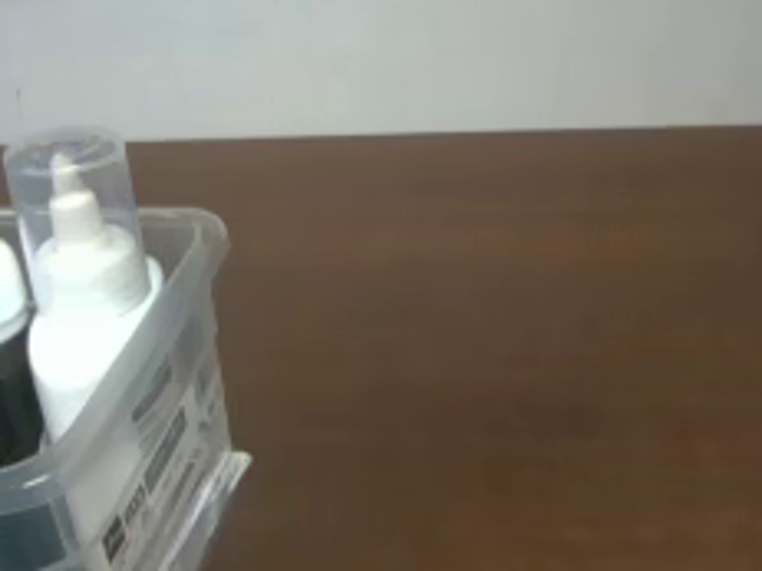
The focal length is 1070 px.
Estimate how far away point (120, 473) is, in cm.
26.3
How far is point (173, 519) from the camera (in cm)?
30.0
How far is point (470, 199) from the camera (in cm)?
54.5
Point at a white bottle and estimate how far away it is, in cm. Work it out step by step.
Position in the image: (100, 278)
Endpoints: (38, 295), (146, 311)
Size in the image = sqrt((146 - 38)**2 + (311 - 295)**2) = 109 px
Real size ~ 2.7 cm
Distance from the camera = focal length * real size / size in the image = 1070 * 2.7 / 109 = 26.5 cm
